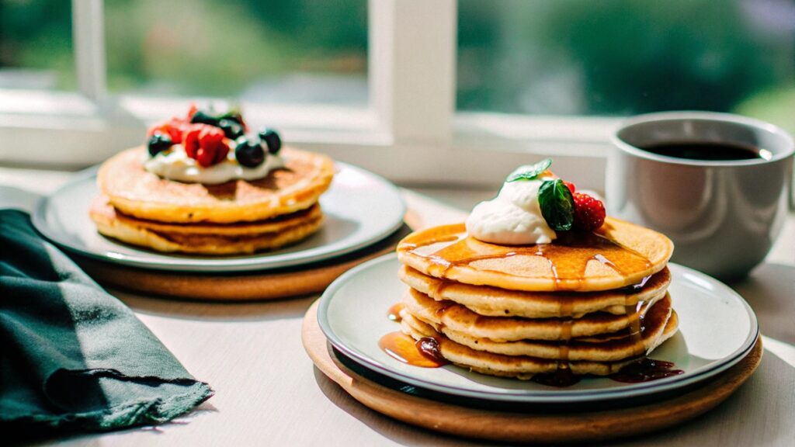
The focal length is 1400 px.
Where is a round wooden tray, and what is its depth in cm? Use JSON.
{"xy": [524, 419], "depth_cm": 64.0}
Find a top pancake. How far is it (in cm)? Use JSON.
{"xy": [540, 260], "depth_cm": 68.0}
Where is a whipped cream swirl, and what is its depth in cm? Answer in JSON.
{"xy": [206, 174], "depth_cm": 88.0}
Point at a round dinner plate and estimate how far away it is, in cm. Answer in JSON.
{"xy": [689, 347], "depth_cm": 69.9}
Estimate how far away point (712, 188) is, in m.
0.795
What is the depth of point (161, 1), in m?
1.139
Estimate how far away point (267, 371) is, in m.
0.722
